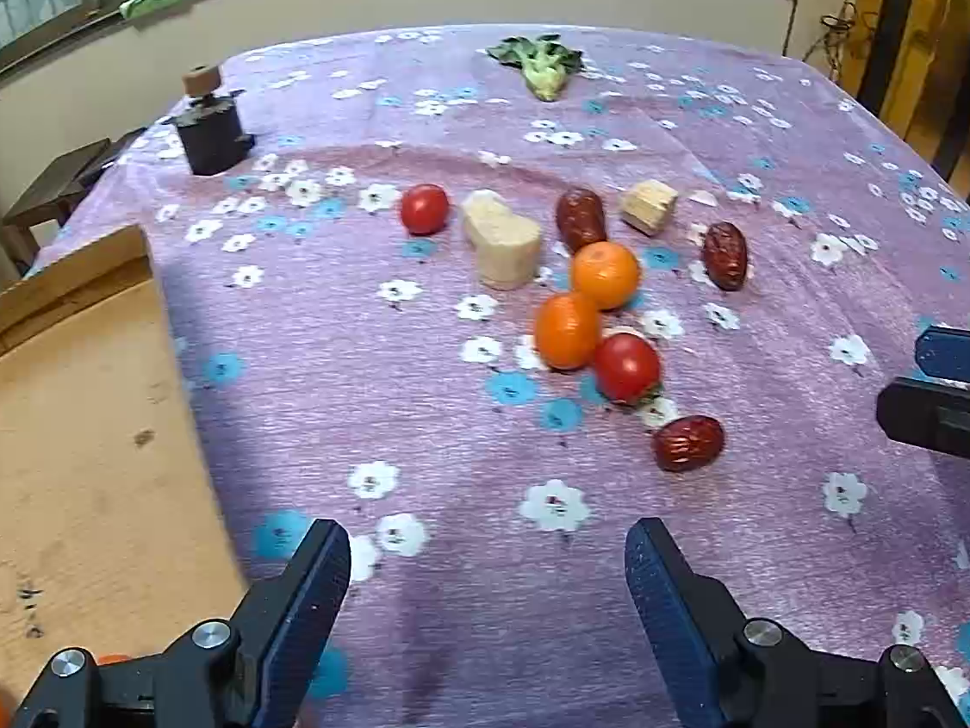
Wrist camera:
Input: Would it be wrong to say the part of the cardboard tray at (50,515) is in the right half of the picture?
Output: yes
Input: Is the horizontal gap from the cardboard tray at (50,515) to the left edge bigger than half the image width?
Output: no
